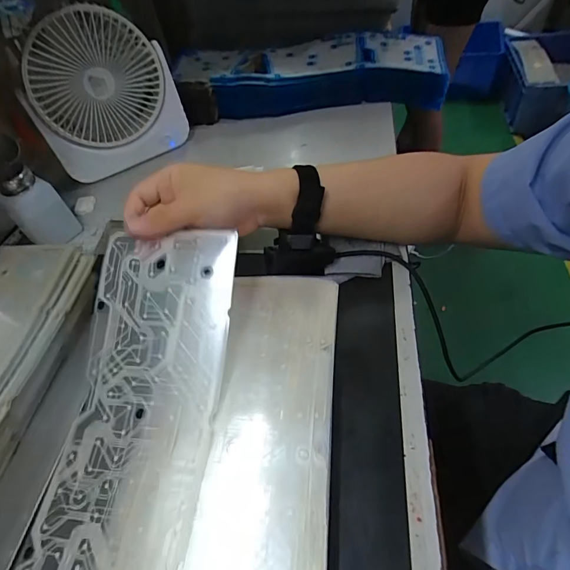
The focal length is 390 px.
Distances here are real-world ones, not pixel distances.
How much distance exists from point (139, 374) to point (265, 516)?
0.489ft

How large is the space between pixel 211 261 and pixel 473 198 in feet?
0.899

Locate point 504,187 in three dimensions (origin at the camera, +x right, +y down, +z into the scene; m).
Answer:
(0.199, -0.088, 0.350)

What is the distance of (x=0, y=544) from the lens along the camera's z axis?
372mm

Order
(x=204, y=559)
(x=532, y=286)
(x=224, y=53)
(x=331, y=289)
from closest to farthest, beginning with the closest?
1. (x=204, y=559)
2. (x=331, y=289)
3. (x=532, y=286)
4. (x=224, y=53)

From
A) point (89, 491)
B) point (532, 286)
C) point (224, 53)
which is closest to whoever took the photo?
point (89, 491)

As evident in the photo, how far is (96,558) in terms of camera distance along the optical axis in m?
0.261

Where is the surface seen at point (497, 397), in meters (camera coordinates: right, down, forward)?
(0.300, 0.159, 0.547)

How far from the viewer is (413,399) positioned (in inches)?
12.83

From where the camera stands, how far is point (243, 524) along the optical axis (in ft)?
0.860

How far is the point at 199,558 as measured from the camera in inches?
9.97

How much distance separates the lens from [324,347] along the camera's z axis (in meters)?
0.339

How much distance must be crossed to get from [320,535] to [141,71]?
584 millimetres

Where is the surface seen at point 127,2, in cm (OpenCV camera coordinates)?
(-28.0, -50.4, 68.9)

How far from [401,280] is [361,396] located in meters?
0.143

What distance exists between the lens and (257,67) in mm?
655

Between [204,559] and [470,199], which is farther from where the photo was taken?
[470,199]

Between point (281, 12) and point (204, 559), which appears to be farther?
point (281, 12)

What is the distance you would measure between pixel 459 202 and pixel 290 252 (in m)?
0.184

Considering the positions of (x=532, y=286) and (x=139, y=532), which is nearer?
(x=139, y=532)

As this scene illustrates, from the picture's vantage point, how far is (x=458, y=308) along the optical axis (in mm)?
584

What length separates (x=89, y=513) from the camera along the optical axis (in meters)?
0.280

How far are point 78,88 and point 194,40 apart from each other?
1.142 feet
